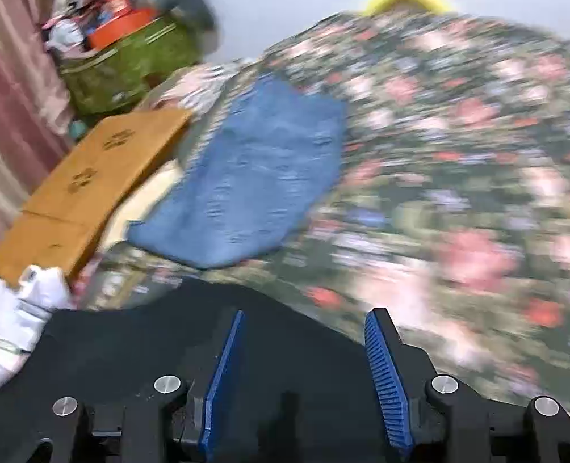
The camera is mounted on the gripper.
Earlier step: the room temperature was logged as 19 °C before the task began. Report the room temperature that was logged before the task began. 19 °C
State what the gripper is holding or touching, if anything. The gripper's open fingers are at the dark cloth in front of it, but it isn't clear whether they are touching it, and nothing is visibly held between them.
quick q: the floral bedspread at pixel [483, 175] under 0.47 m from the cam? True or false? True.
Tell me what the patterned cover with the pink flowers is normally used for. It is normally used to cover a surface such as a bed.
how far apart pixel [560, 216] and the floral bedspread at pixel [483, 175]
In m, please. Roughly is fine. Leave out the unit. 0.09
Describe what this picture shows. A gripper with two blue-edged fingers faces a dark cloth on a dark green floral cover, with a folded piece of blue denim, a brown wooden board and some blurry items beyond it.
